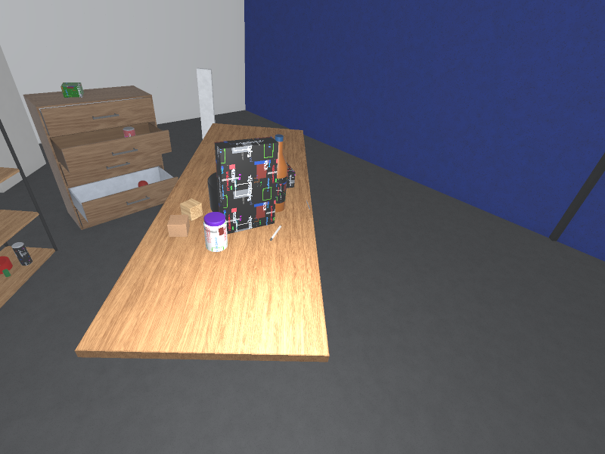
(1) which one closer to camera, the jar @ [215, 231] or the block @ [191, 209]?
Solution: The jar.
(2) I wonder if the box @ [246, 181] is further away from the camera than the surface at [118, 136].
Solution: No.
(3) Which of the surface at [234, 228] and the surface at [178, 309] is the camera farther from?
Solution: The surface at [234, 228].
